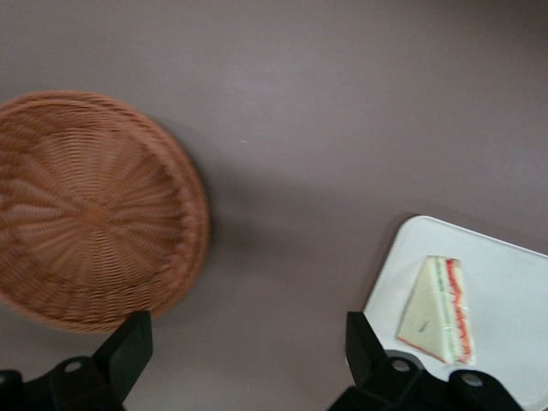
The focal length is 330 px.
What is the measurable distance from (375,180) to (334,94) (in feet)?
0.417

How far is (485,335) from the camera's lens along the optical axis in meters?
0.529

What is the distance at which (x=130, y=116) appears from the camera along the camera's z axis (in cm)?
36.2

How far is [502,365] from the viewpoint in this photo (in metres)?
0.545

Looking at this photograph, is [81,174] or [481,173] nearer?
[81,174]

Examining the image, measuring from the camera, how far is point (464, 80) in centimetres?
43.1

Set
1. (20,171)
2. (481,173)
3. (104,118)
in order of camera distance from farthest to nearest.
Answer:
(481,173) > (20,171) > (104,118)

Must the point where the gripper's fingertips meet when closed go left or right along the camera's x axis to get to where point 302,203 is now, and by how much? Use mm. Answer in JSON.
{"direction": "right", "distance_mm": 48}

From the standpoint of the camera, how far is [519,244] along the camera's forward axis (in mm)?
494

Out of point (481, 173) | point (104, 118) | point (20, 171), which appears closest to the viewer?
point (104, 118)

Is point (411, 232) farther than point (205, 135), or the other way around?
point (411, 232)

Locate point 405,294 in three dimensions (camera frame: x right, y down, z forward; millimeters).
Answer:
(194, 126, 497)

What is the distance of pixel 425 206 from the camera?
0.469 metres

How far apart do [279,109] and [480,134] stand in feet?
0.908

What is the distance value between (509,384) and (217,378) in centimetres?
48.6

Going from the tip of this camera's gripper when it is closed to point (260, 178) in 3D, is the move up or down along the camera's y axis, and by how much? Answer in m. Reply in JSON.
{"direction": "up", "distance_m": 0.094}

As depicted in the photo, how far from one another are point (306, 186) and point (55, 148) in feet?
1.041

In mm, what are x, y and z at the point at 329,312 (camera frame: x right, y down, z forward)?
(80, 155, 500)

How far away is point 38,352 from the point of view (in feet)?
1.575

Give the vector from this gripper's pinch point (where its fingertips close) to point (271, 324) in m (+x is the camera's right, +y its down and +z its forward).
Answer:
(0.005, 0.119, 0.333)

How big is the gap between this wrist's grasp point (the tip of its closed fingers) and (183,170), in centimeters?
26.2

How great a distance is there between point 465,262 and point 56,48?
0.614 meters

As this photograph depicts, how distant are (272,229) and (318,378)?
0.258 meters

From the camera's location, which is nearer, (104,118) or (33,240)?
(104,118)

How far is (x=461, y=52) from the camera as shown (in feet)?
1.386

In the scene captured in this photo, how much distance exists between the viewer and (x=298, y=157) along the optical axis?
1.443 feet

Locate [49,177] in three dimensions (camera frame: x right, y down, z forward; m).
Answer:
(-0.284, -0.040, 0.412)
